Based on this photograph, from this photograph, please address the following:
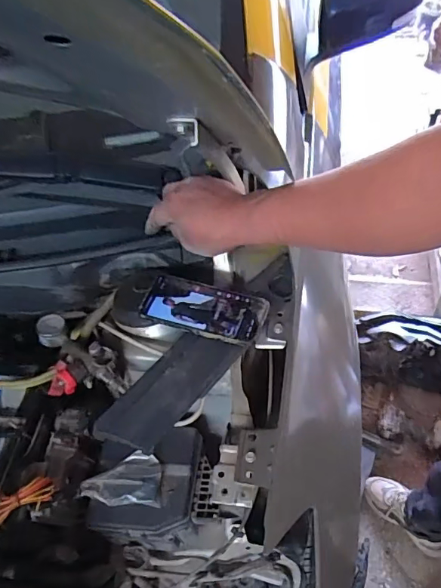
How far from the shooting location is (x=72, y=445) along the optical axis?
630 millimetres

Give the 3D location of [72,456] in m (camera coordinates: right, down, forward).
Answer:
(-0.205, 0.237, 0.635)

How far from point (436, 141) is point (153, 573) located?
645 millimetres

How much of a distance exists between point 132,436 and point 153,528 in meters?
0.14

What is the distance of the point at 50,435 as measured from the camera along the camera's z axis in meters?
0.63

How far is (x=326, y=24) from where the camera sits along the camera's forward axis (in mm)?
880

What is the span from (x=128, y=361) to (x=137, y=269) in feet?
0.48

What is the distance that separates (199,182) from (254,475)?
0.35m

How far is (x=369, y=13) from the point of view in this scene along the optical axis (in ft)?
2.92

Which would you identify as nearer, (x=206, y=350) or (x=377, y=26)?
(x=206, y=350)

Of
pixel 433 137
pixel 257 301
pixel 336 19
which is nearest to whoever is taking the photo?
pixel 433 137

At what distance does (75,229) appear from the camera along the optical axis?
0.67m

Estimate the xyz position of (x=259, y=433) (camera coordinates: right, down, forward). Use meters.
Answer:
(0.050, 0.182, 0.554)

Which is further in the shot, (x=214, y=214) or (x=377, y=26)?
(x=377, y=26)

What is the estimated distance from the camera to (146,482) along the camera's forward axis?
22.71 inches

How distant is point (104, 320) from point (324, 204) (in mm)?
380

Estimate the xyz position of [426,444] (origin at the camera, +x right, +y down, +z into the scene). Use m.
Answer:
(0.634, 0.469, 1.286)

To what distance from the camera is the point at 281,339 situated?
622 millimetres

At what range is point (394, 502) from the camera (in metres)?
1.12

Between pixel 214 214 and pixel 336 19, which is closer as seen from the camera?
pixel 214 214

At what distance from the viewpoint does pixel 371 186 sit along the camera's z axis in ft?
1.46

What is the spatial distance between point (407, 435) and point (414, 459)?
91 millimetres

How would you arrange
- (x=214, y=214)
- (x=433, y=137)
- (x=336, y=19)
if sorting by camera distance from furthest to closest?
(x=336, y=19) > (x=214, y=214) > (x=433, y=137)
